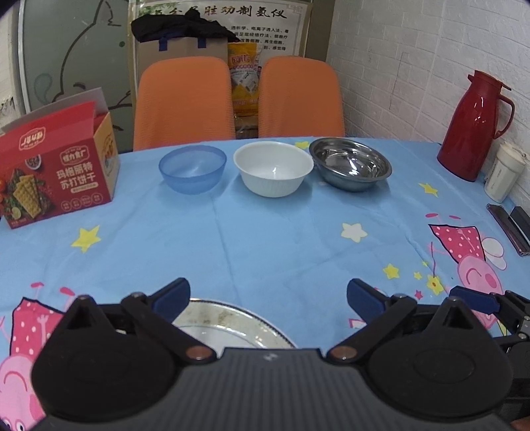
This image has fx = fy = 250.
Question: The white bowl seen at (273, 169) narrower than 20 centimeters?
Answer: Yep.

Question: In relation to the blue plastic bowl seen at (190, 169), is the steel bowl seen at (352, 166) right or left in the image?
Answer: Right.

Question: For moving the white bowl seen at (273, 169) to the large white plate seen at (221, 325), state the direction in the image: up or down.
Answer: Down.

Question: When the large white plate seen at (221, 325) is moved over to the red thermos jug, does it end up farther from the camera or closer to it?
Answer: Farther.

